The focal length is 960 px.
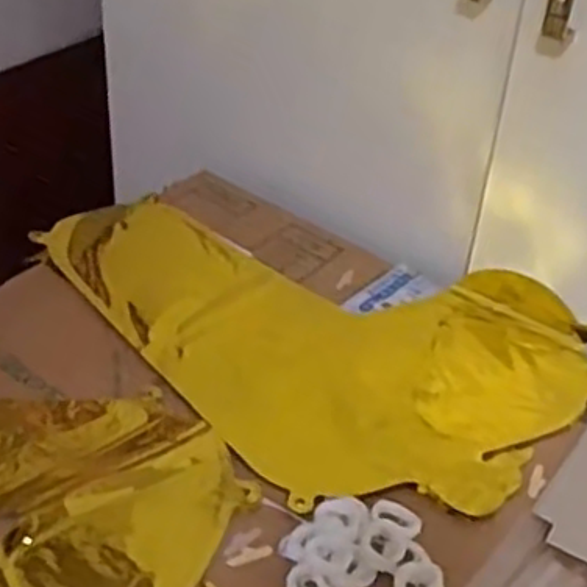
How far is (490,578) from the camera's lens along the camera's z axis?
1.849 ft

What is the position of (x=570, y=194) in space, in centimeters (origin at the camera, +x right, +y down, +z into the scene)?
(19.5, -7.0, 69.4)

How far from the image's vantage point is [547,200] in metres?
0.699

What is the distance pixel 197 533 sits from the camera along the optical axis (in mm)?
568

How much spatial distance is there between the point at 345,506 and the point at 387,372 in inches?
5.35

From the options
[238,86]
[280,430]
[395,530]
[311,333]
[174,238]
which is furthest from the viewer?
[238,86]

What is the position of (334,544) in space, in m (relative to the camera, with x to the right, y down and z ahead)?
(0.023, 0.143, 0.563)

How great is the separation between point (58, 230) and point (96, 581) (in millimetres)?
350

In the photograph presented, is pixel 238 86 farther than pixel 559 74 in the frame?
Yes

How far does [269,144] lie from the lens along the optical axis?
0.964 m

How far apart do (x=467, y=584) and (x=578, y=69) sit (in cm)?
34.3

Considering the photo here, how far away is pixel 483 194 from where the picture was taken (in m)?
0.716

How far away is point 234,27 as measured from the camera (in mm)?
929

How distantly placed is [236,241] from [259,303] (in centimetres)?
8.7

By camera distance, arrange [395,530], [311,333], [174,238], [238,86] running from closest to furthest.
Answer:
[395,530], [311,333], [174,238], [238,86]

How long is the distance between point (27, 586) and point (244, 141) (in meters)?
0.558

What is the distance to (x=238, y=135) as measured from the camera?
3.274 feet

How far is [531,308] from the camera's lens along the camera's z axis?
2.505ft

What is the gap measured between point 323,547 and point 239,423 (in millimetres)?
104

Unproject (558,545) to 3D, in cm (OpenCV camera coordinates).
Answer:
(15.5, 14.8, 58.7)

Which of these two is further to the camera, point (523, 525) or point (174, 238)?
point (174, 238)

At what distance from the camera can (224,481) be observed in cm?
59.4

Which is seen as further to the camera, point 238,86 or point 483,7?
point 238,86
